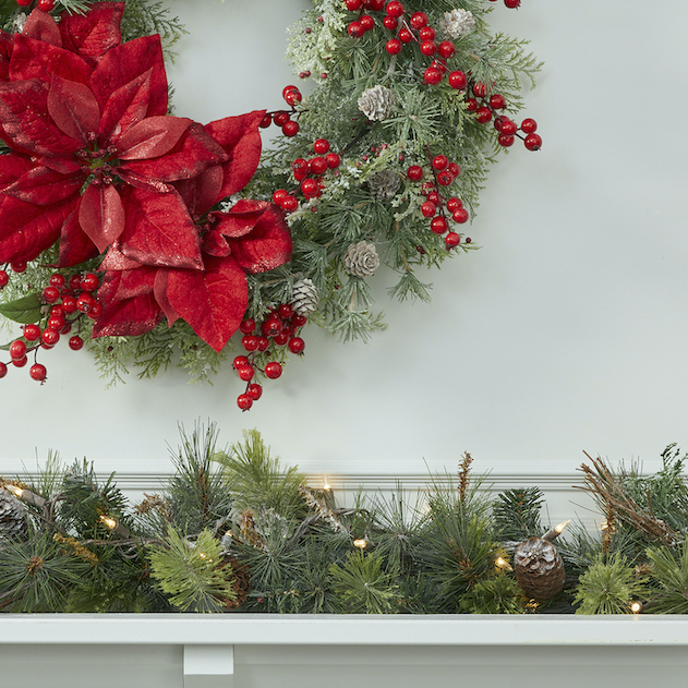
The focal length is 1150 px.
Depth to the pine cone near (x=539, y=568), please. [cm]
98.5

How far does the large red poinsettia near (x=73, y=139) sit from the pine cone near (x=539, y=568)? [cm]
55.0

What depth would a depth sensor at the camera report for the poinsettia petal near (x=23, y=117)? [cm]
101.9

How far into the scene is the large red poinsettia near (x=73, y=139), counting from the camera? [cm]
103.2

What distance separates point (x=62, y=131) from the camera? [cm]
102.7

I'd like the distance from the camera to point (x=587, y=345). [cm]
117.9

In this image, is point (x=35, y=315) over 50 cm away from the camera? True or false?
True

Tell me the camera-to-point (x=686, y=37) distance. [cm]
118.3

